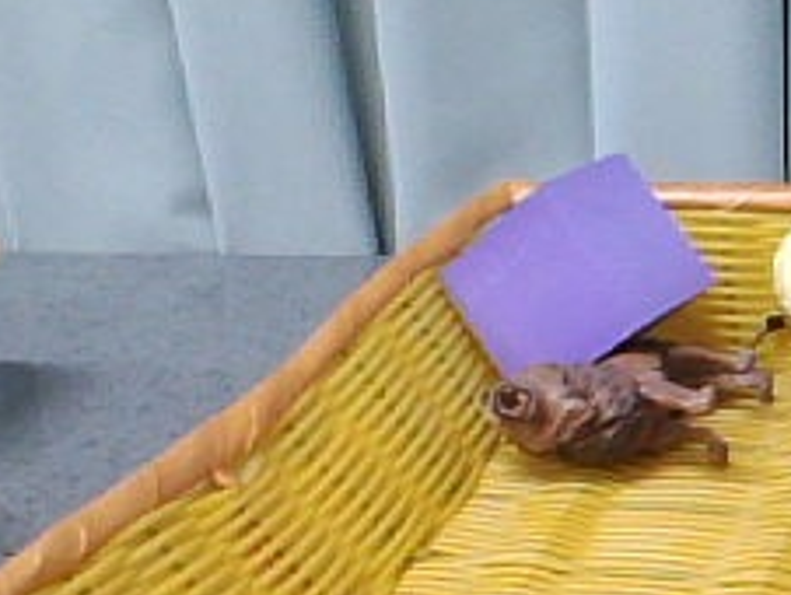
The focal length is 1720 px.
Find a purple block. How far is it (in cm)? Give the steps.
Position in the image: (586, 260)
Opposite edges: (477, 330), (666, 210)
Span in the image = √((666 − 477)² + (330 − 210)²) = 224 px
Actual span ≈ 7.9 cm
Distance = focal length × actual span ÷ span in the image = 1720 × 7.9 ÷ 224 = 60.7 cm
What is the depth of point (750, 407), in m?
0.612
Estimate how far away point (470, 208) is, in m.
0.645
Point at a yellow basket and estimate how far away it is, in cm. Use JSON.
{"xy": [320, 582], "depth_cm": 48.9}
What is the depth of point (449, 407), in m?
0.583
